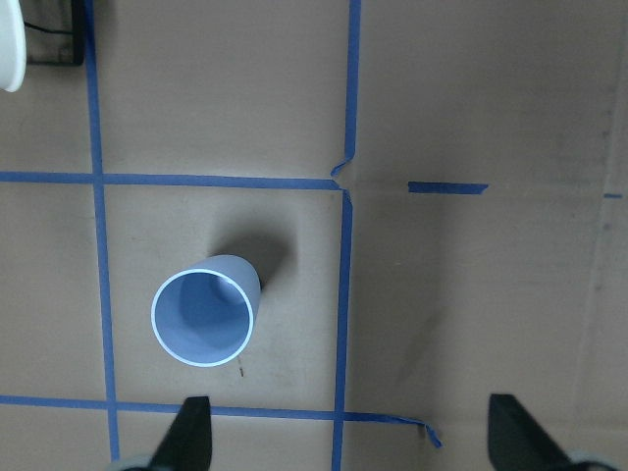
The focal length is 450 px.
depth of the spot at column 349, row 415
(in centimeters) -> 47.2cm.
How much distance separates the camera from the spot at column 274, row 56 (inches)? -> 16.0in.
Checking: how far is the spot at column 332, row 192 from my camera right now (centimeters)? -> 42.9cm.
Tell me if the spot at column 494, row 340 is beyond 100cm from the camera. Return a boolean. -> False
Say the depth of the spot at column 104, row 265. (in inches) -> 17.7in.
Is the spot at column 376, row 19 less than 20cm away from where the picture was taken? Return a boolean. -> False
